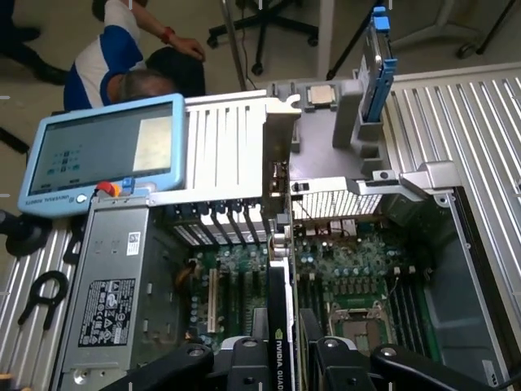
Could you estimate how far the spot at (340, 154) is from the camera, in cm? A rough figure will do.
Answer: The spot at (340, 154) has a depth from the camera of 55 cm.
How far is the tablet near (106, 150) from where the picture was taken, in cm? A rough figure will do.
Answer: The z-distance from the camera to the tablet near (106, 150) is 59 cm.
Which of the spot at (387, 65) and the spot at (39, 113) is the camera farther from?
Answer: Between the spot at (387, 65) and the spot at (39, 113), the object deeper in the scene is the spot at (39, 113).
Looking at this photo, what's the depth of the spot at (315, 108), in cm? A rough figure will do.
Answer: The spot at (315, 108) is at a depth of 60 cm.
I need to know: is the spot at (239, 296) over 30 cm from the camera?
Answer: yes
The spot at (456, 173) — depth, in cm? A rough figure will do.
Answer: The camera sees the spot at (456, 173) at a depth of 34 cm.
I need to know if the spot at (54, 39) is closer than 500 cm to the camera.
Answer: yes
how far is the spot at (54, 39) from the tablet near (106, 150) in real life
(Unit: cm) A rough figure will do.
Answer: The segment joining the tablet near (106, 150) and the spot at (54, 39) has a length of 212 cm.
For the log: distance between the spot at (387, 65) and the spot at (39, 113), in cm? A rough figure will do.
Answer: Straight-line distance, the spot at (387, 65) to the spot at (39, 113): 209 cm.
